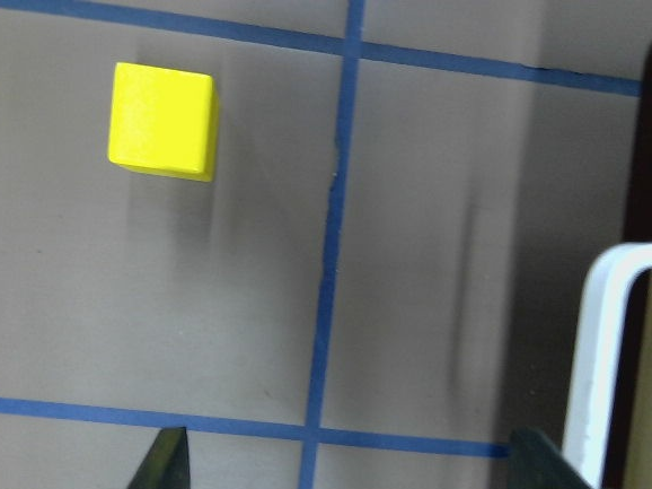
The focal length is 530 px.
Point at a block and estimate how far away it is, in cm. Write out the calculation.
Pixel: (164, 110)
Edge pixels: (157, 174), (171, 68)
Span in the image = √((171 − 157)² + (174 − 68)²) = 107 px
Real span ≈ 5.4 cm
Distance from the camera = focal length × real span ÷ span in the image = 530 × 5.4 ÷ 107 = 26.7 cm
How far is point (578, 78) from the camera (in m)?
0.33
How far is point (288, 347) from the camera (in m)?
0.34
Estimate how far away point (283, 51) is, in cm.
31.9
